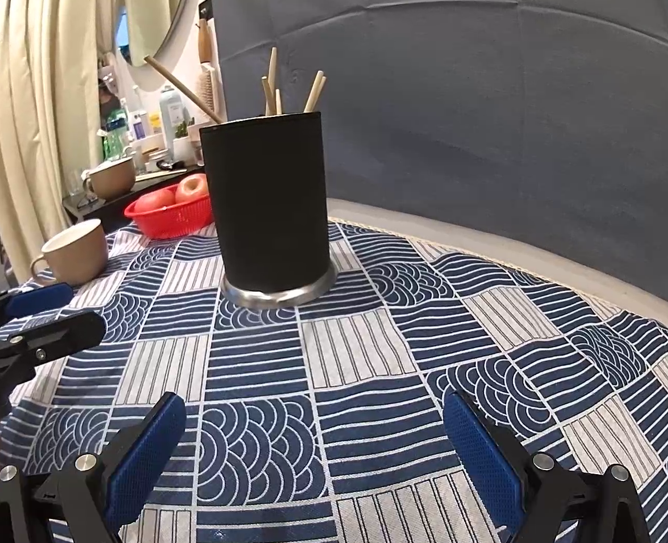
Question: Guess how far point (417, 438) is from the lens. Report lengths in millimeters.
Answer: 160

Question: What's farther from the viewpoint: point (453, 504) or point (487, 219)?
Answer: point (487, 219)

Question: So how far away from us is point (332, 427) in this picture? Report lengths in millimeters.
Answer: 170

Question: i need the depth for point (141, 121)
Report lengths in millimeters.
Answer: 761

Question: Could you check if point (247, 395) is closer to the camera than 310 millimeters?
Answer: Yes

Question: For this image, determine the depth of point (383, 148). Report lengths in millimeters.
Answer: 438

